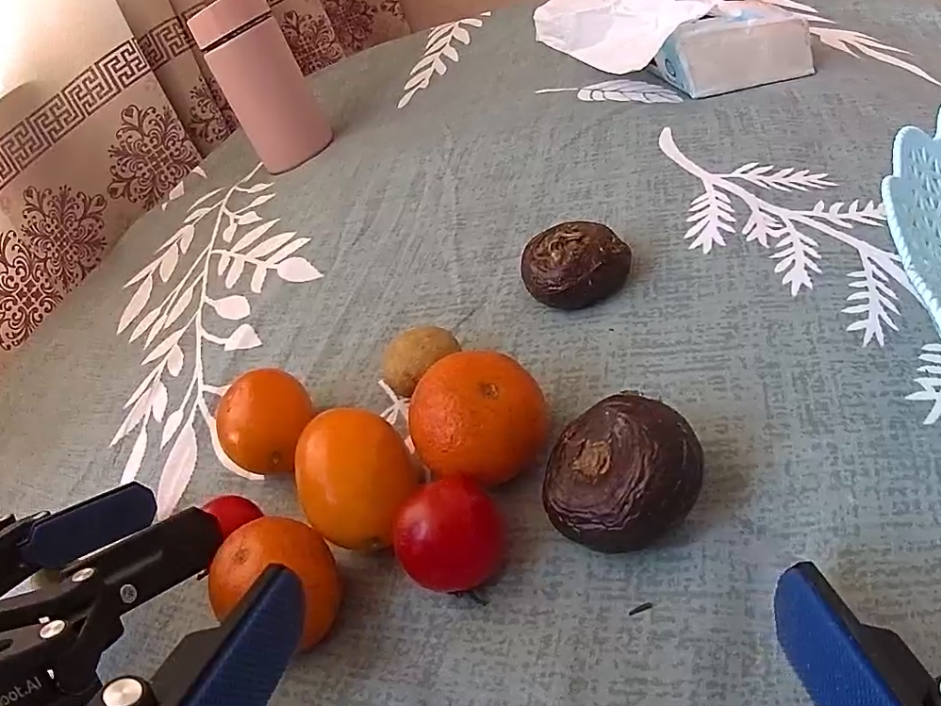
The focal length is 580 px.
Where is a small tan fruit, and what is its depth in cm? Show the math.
Location: (417, 349)
Endpoints: (386, 382), (443, 329)
Apparent span = sqrt((443 - 386)**2 + (382 - 329)**2) = 78 px
True span ~ 2.6 cm
Distance = focal length * true span / apparent span = 580 * 2.6 / 78 = 19.3 cm
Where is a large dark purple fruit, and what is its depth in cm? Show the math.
Location: (626, 464)
Endpoints: (555, 526), (687, 423)
Apparent span = sqrt((687 - 555)**2 + (526 - 423)**2) = 167 px
True span ~ 4.0 cm
Distance = focal length * true span / apparent span = 580 * 4.0 / 167 = 13.9 cm
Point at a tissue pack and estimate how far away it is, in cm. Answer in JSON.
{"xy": [747, 47], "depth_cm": 27.4}
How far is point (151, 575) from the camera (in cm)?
13.0
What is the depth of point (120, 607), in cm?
11.5
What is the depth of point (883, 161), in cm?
22.0
